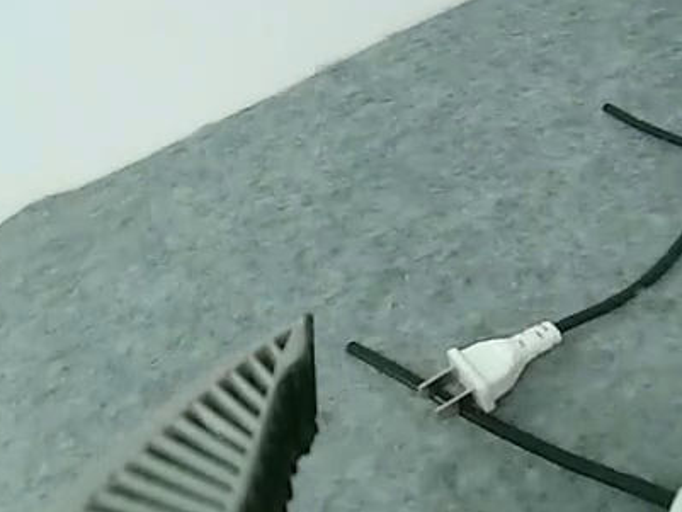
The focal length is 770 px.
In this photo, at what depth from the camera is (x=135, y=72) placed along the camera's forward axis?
0.421 m

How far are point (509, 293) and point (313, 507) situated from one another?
107 mm

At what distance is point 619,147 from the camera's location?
32.8 centimetres

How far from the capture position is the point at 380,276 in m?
0.327

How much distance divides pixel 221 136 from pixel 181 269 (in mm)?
100

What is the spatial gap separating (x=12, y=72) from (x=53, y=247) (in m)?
0.093

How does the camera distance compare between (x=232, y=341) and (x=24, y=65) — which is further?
(x=24, y=65)

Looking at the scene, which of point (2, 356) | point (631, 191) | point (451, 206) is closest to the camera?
point (631, 191)

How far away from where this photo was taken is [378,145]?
1.270 feet

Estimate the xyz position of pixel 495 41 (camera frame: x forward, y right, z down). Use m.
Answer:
(0.413, 0.085, -0.118)

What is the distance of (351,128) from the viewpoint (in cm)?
40.5

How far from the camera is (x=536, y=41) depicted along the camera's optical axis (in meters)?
0.401

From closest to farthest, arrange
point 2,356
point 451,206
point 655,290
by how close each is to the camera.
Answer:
1. point 655,290
2. point 451,206
3. point 2,356

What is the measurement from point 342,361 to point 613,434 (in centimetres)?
10.6

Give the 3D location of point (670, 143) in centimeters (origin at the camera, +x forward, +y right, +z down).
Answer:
(31.9, 14.2, -4.8)

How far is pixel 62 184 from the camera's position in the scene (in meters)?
0.450

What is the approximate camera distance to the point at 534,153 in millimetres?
344

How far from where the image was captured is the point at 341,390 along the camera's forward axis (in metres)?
0.296

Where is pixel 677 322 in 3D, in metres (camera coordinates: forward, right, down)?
(0.264, 0.118, 0.023)

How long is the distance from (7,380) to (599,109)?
29.8 centimetres

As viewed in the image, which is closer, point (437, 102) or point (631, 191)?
point (631, 191)

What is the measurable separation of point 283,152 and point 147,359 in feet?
0.433

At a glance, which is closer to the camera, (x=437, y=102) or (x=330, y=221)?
(x=330, y=221)
